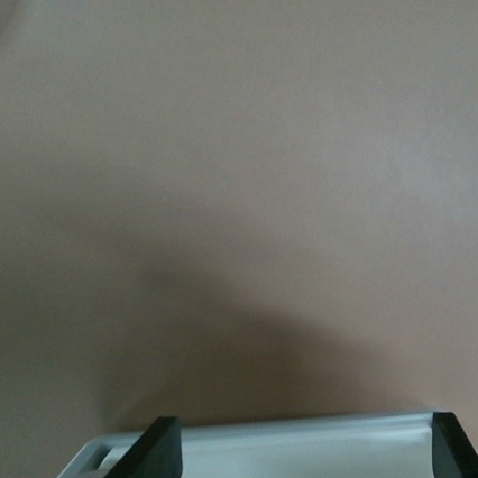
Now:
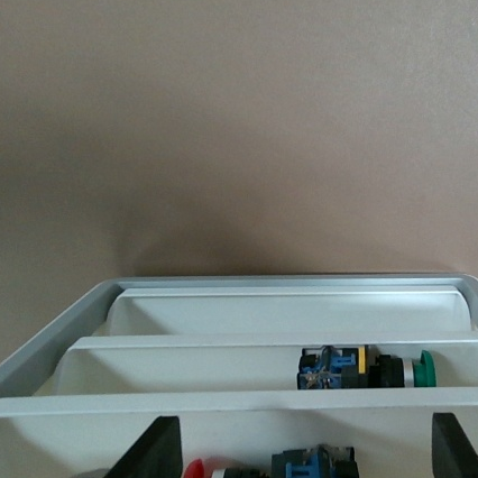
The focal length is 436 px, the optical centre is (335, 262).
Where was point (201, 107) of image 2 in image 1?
[187, 276]
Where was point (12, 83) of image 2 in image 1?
[15, 265]
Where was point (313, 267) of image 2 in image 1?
[293, 412]
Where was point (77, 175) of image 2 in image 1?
[69, 341]
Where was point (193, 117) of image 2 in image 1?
[180, 285]
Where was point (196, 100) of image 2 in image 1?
[183, 271]
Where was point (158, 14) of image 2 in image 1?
[151, 203]
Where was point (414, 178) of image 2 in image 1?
[381, 327]
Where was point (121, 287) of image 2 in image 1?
[108, 448]
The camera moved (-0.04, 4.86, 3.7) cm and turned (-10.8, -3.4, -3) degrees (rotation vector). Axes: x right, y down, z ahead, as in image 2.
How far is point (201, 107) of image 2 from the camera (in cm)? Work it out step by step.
Match in image 1: (187, 276)
Lens distortion: small
Without the rotation = (187, 276) rotated by (10.8, 3.4, 3) degrees = (215, 187)
Shift in y = 187 - 107 = 80 px
Pixels from centre = 187 - 262 = -75 px
Depth = (focal length × move down - pixels from centre × move ahead) / shift = (436 × 4.86 - (-75) × 3.7) / 80 = (2118.96 - (-277.5)) / 80 = 2396.46 / 80 = 30.0 cm
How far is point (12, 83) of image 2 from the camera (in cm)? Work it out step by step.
Match in image 1: (15, 265)
Lens distortion: small
Without the rotation = (15, 265) rotated by (10.8, 3.4, 3) degrees = (50, 168)
Shift in y = 168 - 83 = 85 px
Pixels from centre = 168 - 262 = -94 px
Depth = (focal length × move down - pixels from centre × move ahead) / shift = (436 × 4.86 - (-94) × 3.7) / 85 = (2118.96 - (-347.8)) / 85 = 2466.76 / 85 = 29.0 cm
